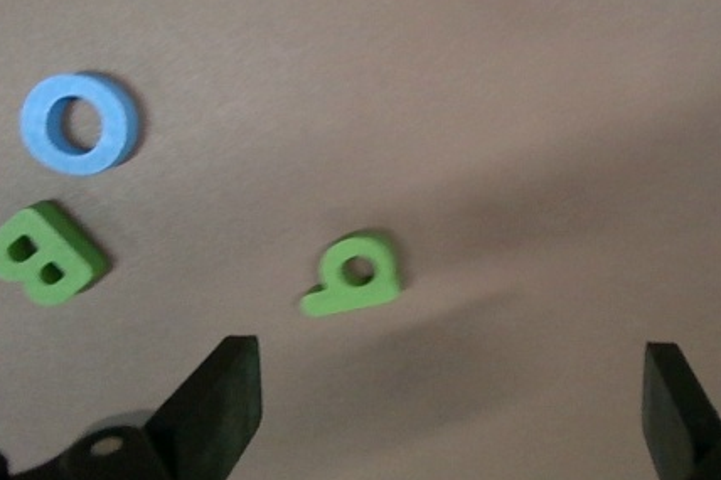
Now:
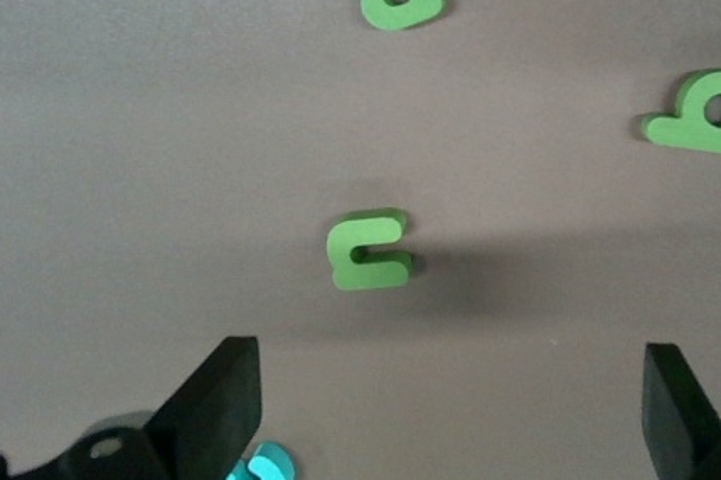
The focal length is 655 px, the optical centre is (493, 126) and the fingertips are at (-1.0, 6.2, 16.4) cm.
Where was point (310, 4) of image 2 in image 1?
out of view
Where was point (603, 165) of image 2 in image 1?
[284, 347]
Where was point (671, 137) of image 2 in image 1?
[327, 306]
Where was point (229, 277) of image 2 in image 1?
out of view
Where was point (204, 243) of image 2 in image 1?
out of view
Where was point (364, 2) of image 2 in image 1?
[27, 289]
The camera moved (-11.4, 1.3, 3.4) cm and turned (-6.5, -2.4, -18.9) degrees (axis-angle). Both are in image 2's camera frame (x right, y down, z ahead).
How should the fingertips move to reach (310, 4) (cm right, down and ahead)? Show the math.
In image 1: out of view, so can't triangulate
Depth by eye ≈ 19.1 cm
Right of the camera = (x - centre x) * depth / focal length = (310 - 493) * 19.1 / 655 = -5.3 cm
Down from the camera = (y - centre y) * depth / focal length = (4 - 126) * 19.1 / 655 = -3.6 cm
Offset = (right, down, depth) - fingertips = (-5.3, -3.6, 19.1) - (-1.0, 6.2, 16.4) = (-4.3, -9.8, 2.7) cm
Between the fingers? no
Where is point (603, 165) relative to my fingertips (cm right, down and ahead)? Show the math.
In image 1: (284, 347)
Lens distortion: small
With the camera's turn undone = (284, 347) rotated by (6.5, 2.4, 18.9) degrees = (272, 195)
Disparity in x = 272 - 603 = -331 px
Pixels from centre = 272 - 493 = -221 px
Depth = (focal length * move right - pixels from centre * move ahead) / disparity = (655 * (-11.4) - (-221) * 3.4) / (-331) = (-7467 - (-751.4)) / (-331) = -6715.6 / (-331) = 20.3 cm
Right of the camera = (x - centre x) * depth / focal length = (603 - 493) * 20.3 / 655 = 3.4 cm
Down from the camera = (y - centre y) * depth / focal length = (165 - 126) * 20.3 / 655 = 1.2 cm
Offset = (right, down, depth) - fingertips = (3.4, 1.2, 20.3) - (-1.0, 6.2, 16.4) = (4.4, -5.0, 3.9) cm
Between the fingers? no
